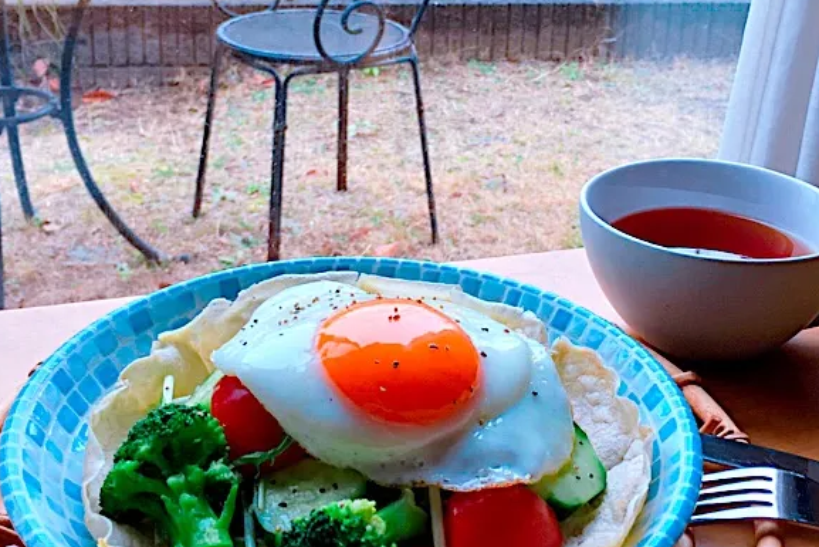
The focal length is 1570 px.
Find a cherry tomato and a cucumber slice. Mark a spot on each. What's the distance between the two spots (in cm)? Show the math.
Cherry tomato: at (500, 536), depth ≈ 46.0 cm
Cucumber slice: at (304, 492), depth ≈ 47.4 cm
Gap in the image plane ≈ 6.0 cm
Depth gap = 47.4 - 46.0 = 1.4 cm
Total distance = √(gap in the image plane² + depth gap²) = √(6.0² + 1.4²) = 6.2 cm
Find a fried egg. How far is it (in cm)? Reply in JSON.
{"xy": [403, 387], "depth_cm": 48.1}
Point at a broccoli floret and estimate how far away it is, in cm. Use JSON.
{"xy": [176, 482], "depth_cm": 45.8}
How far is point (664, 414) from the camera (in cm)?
50.8
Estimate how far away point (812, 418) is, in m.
0.57
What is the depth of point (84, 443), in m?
0.50
